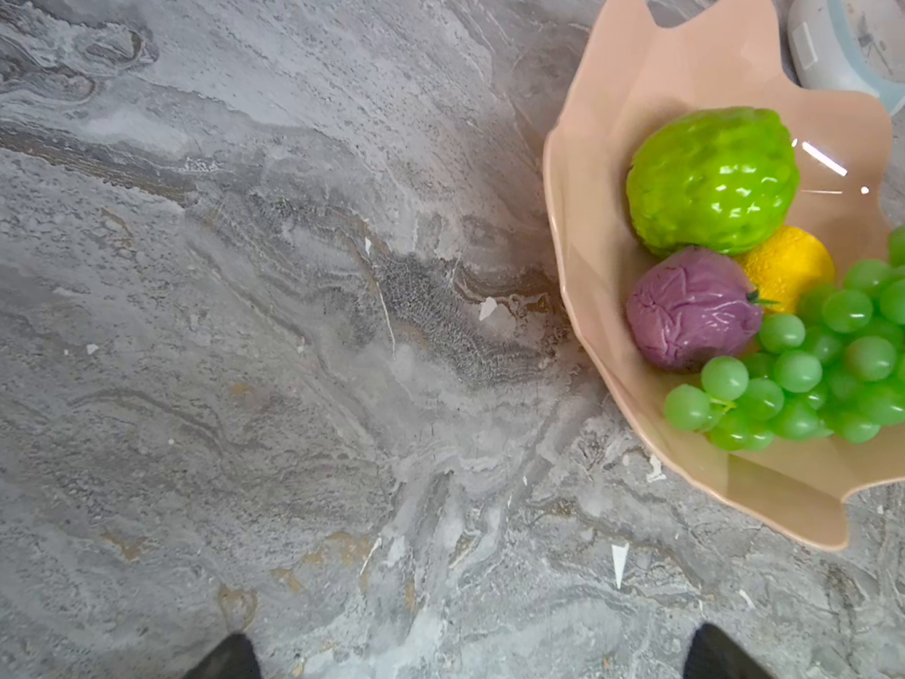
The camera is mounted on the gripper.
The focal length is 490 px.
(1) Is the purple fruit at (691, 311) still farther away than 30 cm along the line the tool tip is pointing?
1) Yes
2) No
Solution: 2
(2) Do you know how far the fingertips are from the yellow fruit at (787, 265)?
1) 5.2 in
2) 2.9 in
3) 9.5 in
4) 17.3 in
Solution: 3
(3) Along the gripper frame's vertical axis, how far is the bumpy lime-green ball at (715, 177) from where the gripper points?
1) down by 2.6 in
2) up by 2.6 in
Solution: 2
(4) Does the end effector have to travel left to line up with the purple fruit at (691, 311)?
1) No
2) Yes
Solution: 1
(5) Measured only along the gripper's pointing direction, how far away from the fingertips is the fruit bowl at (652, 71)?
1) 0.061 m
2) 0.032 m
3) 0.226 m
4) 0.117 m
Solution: 3
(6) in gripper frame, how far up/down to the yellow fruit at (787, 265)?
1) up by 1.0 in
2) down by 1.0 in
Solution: 1
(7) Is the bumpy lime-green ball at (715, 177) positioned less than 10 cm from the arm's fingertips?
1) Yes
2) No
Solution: 2
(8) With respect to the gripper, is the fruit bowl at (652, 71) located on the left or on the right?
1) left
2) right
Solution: 2
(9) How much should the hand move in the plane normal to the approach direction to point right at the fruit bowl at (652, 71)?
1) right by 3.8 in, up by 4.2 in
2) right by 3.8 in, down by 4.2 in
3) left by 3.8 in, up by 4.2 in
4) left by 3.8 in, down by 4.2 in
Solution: 1
